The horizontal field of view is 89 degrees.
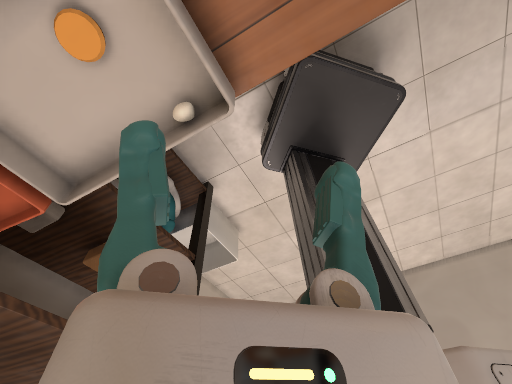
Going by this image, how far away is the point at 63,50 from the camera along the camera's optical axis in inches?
11.39

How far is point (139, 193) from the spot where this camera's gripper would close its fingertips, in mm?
55

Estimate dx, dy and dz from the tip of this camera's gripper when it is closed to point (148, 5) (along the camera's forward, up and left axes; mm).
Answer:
(144, 177, 107)

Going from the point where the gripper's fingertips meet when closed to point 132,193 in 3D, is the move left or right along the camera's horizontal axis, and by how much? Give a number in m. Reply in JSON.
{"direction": "left", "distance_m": 0.034}

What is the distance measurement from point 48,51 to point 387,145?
134.8cm

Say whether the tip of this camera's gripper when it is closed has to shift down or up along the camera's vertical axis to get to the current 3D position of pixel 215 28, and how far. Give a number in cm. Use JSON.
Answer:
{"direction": "up", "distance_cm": 16.6}

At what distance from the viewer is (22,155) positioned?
1.159 ft

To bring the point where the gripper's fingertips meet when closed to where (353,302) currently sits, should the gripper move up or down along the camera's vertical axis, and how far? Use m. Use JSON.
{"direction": "down", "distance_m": 0.045}

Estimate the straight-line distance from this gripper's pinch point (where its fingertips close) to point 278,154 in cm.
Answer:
91.1

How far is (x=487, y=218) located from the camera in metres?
1.680

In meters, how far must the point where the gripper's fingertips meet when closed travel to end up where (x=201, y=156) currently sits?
1.215

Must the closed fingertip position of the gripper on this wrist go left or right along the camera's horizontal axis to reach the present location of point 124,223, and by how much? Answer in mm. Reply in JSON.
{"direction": "left", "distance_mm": 33}

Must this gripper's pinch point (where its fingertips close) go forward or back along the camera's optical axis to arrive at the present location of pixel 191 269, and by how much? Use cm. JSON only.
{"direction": "back", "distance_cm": 5.6}

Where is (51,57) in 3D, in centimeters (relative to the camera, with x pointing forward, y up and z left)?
(29.3, 15.2, 23.2)

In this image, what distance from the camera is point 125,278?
60mm

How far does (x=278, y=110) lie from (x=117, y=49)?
2.299 ft

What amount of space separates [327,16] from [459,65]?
1139 mm

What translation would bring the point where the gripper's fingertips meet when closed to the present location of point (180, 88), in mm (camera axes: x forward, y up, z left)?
(199, 114, 89)

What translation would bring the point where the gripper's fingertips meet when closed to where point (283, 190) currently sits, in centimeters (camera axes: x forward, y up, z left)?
(133.8, -0.6, -15.9)

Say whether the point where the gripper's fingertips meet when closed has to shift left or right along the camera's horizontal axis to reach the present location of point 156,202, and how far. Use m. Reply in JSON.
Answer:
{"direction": "left", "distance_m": 0.028}
